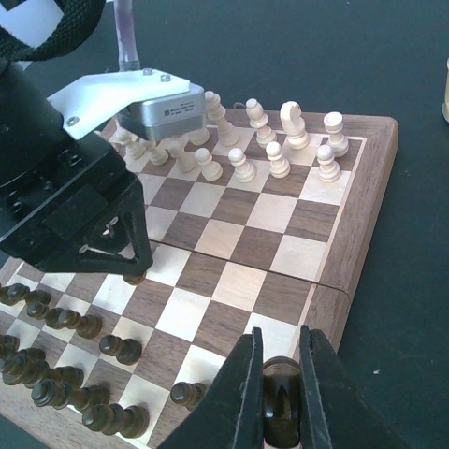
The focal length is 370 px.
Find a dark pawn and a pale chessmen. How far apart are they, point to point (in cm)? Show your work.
Dark pawn: pixel (126, 350), depth ≈ 22.4 cm
Pale chessmen: pixel (259, 119), depth ≈ 27.5 cm
Difference in the image plane ≈ 17.6 cm
Depth difference = 27.5 - 22.4 = 5.1 cm
Straight-line distance = √(difference in the image plane² + depth difference²) = √(17.6² + 5.1²) = 18.3 cm
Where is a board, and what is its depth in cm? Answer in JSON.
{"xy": [266, 253], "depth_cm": 24.5}
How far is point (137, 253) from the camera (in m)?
0.233
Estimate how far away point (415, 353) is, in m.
0.211
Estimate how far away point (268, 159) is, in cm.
29.0
